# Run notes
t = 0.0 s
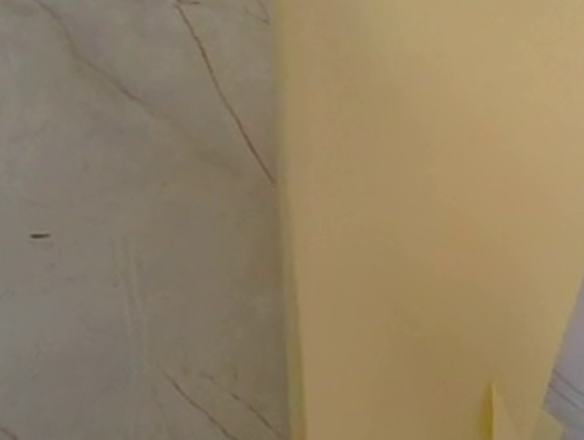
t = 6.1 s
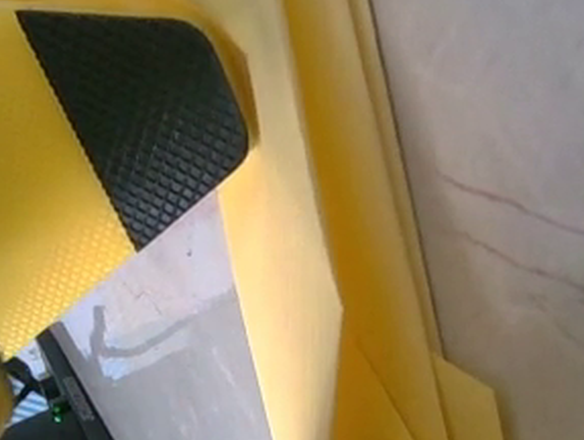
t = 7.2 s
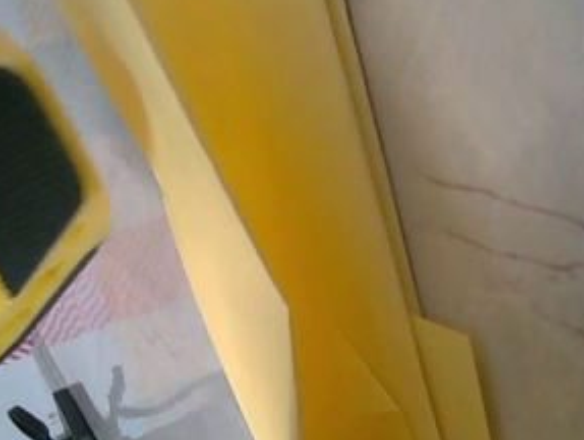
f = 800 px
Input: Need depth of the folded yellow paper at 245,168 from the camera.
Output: Around 79mm
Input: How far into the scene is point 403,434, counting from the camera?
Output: Around 77mm
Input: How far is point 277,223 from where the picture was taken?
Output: Around 78mm
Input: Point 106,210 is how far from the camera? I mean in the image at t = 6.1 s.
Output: Around 83mm
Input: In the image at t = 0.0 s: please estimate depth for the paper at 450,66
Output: Around 127mm
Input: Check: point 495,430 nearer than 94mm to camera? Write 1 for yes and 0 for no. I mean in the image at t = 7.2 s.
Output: 1
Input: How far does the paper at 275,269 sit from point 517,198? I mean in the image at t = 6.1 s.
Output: Around 43mm
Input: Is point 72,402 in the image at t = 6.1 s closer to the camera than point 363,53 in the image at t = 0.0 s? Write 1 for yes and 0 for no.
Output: 0
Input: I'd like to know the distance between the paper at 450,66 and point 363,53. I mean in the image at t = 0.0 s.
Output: Around 15mm
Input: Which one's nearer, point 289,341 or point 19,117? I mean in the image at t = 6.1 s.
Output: Point 19,117
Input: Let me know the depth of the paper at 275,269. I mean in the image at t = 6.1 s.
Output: Around 93mm
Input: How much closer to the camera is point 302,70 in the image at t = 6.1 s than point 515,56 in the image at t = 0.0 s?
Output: 60mm
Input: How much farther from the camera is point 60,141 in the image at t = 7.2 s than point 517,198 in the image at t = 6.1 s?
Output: 28mm
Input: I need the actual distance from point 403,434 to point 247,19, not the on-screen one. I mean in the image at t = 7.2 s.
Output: Around 42mm
